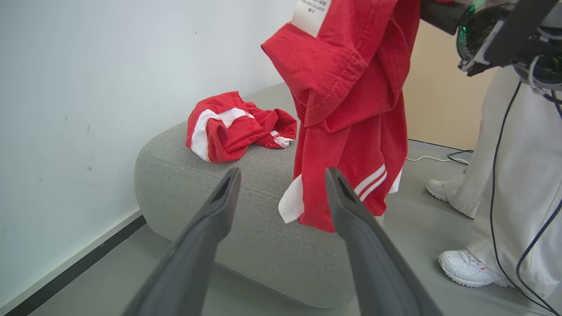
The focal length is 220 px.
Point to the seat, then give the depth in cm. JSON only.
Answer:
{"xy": [197, 193], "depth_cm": 41.5}

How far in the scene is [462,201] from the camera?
2.708 ft

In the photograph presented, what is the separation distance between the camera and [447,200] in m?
0.902

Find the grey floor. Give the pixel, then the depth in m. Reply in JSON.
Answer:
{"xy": [419, 181], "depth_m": 1.032}

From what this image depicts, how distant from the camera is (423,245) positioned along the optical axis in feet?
2.303

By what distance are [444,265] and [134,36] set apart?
1.037 meters

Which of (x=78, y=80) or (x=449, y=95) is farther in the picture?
(x=449, y=95)

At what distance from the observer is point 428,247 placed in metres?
0.694

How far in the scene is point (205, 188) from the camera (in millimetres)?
410

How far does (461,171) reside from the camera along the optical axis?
1144mm

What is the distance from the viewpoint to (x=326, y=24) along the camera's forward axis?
0.640 ft

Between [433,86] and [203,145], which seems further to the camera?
[433,86]

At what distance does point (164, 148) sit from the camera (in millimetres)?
456

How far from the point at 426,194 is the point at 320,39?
39.32 inches

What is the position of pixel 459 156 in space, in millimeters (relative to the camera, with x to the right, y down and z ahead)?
(1095, -73, 1293)

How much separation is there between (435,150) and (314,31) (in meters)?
1.492

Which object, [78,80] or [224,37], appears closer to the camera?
[78,80]

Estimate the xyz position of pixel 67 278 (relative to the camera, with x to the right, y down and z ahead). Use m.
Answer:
(-0.525, 0.269, 0.488)

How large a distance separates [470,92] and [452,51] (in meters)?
0.261
